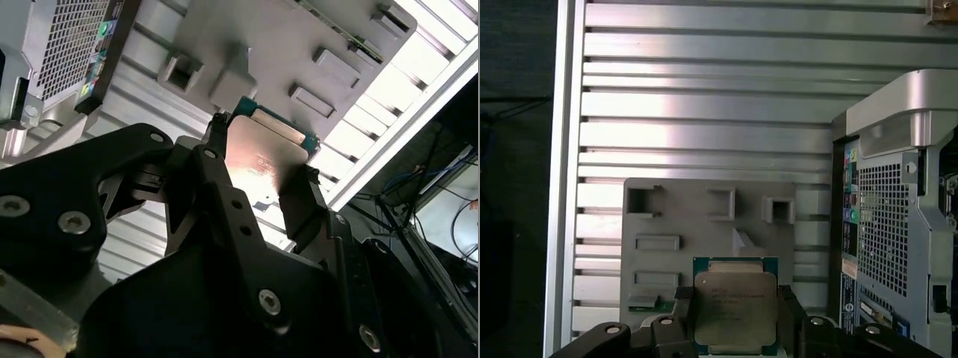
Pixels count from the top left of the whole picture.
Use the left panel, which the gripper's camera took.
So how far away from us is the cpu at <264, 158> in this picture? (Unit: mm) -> ~146 millimeters.
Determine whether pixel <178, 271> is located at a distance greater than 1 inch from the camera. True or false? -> True.
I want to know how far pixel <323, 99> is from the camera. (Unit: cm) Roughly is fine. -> ~36 centimeters.
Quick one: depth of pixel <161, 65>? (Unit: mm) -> ~346 millimeters.
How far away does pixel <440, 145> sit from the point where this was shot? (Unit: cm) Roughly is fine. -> ~129 centimeters.
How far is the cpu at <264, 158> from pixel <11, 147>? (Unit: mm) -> ~200 millimeters.
